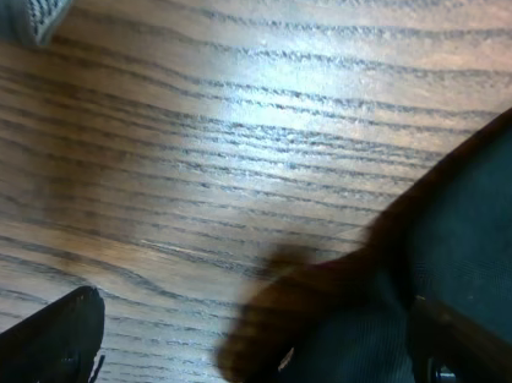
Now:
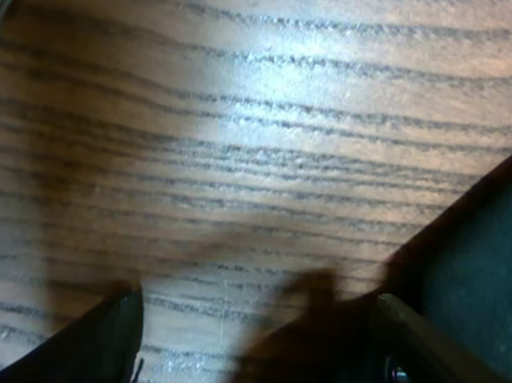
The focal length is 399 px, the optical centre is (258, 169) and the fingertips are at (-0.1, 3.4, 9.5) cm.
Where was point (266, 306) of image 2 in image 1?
[264, 261]
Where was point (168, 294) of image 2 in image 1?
[183, 246]
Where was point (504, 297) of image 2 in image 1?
[471, 256]
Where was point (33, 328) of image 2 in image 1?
[74, 270]
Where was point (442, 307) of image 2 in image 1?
[422, 266]
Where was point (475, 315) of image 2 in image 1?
[448, 271]
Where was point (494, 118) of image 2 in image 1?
[454, 104]
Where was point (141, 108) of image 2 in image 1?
[164, 91]
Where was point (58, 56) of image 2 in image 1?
[101, 50]
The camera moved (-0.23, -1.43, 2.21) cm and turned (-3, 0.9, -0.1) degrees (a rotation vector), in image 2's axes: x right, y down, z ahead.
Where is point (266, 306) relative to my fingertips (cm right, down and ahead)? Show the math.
Match in image 1: (264, 261)
Lens distortion: small
Without the rotation = (264, 261) rotated by (3, -0.9, 0.1) degrees = (258, 239)
Disparity in y = 239 - 306 = -67 px
Pixels from centre = 239 - 169 = 70 px
Depth = (focal length × move down - pixels from centre × move ahead) / disparity = (399 × (-1.43) - 70 × 2.21) / (-67) = (-570.57 - 154.7) / (-67) = -725.27 / (-67) = 10.8 cm
Right of the camera = (x - centre x) × depth / focal length = (266 - 258) × 10.8 / 399 = 0.2 cm
Down from the camera = (y - centre y) × depth / focal length = (306 - 169) × 10.8 / 399 = 3.7 cm
Offset = (right, down, depth) - fingertips = (0.2, 3.7, 10.8) - (-0.1, 3.4, 9.5) = (0.3, 0.3, 1.3) cm
Between the fingers? maybe
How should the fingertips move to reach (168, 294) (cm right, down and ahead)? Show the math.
Match in image 1: (183, 246)
Lens distortion: small
Without the rotation = (183, 246) rotated by (3, -0.9, 0.1) degrees = (177, 225)
Disparity in y = 225 - 294 = -69 px
Pixels from centre = 225 - 169 = 56 px
Depth = (focal length × move down - pixels from centre × move ahead) / disparity = (399 × (-1.43) - 56 × 2.21) / (-69) = (-570.57 - 123.76) / (-69) = -694.33 / (-69) = 10.1 cm
Right of the camera = (x - centre x) × depth / focal length = (168 - 258) × 10.1 / 399 = -2.3 cm
Down from the camera = (y - centre y) × depth / focal length = (294 - 169) × 10.1 / 399 = 3.2 cm
Offset = (right, down, depth) - fingertips = (-2.3, 3.2, 10.1) - (-0.1, 3.4, 9.5) = (-2.2, -0.2, 0.6) cm
Between the fingers? maybe
